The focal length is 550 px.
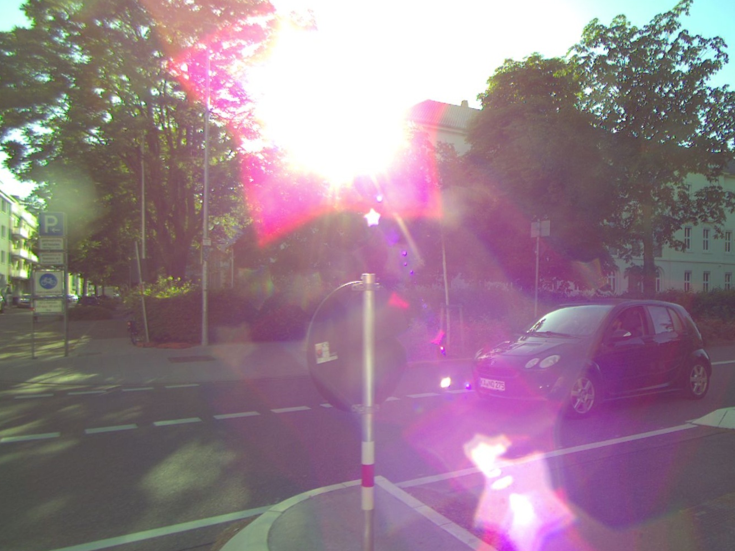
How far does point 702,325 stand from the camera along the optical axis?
7856 millimetres

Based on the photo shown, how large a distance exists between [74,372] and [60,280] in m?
4.53

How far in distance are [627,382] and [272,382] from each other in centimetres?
557

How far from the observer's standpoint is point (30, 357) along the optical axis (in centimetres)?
1332

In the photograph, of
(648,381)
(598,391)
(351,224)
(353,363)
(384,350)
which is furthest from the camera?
(351,224)

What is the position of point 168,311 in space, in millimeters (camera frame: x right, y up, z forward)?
(-5525, -964, 15877)

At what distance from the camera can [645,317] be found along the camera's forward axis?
7823 mm

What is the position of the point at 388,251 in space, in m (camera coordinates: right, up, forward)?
(0.96, 1.01, 23.63)

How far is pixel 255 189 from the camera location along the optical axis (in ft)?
57.7

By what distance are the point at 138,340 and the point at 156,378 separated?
6.42 meters

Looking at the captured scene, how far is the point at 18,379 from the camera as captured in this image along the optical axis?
1029cm

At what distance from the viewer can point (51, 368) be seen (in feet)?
37.9

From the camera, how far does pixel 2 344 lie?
57.7 ft

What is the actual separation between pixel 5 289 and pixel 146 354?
73708 millimetres

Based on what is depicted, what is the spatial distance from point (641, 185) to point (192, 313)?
567 inches

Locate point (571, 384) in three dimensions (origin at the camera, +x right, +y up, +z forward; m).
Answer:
(2.58, -1.33, 6.69)

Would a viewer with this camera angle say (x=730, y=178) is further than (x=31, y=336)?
Yes

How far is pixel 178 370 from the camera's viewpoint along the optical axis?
1077 centimetres

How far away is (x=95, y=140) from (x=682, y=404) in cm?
2129

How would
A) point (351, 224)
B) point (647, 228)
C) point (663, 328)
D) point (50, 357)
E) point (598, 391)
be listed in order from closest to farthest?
point (598, 391)
point (663, 328)
point (50, 357)
point (647, 228)
point (351, 224)

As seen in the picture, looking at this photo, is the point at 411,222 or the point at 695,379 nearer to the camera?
the point at 695,379

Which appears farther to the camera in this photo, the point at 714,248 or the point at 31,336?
the point at 714,248

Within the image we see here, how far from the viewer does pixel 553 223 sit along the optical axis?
24399 mm
